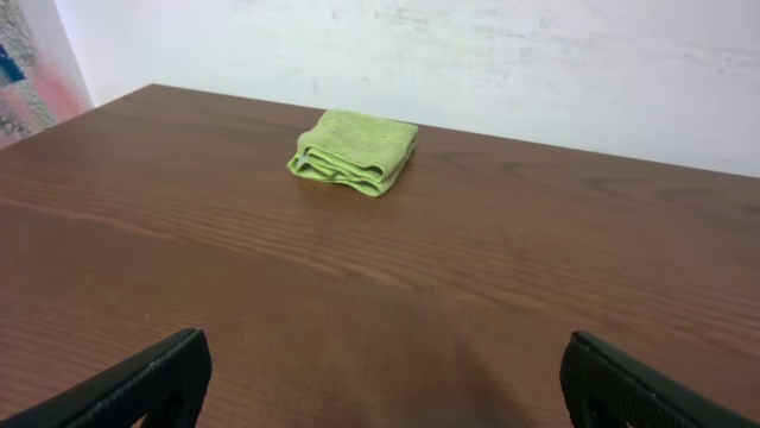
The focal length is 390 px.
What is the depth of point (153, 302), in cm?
29.8
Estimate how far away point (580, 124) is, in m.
0.59
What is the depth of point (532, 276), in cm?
35.2
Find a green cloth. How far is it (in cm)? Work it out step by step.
Pixel: (358, 146)
Edge pixels: (300, 135), (403, 163)
Size in pixels = √((403 − 300)² + (163 − 135)²) = 107 px
Real size ≈ 13.0 cm
Depth = focal length × real size ÷ size in pixels = 390 × 13.0 ÷ 107 = 47.4 cm
